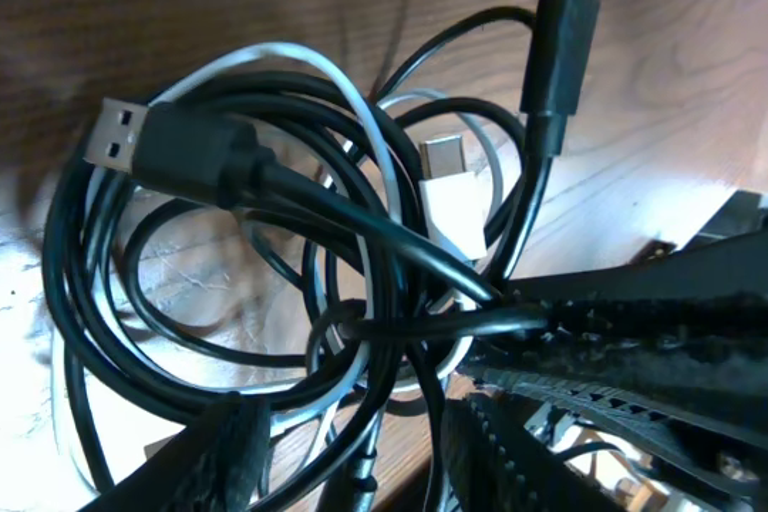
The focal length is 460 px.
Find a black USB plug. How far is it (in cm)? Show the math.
Position in the image: (124, 131)
Edge pixels: (169, 194), (191, 111)
Size in pixels = sqrt((191 - 169)**2 + (194 - 111)**2) = 86 px
Real size ~ 1.7 cm
Depth = focal length * real size / size in pixels = 460 * 1.7 / 86 = 9.1 cm
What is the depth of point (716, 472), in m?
0.101
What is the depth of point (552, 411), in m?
0.360
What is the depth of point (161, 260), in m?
0.148
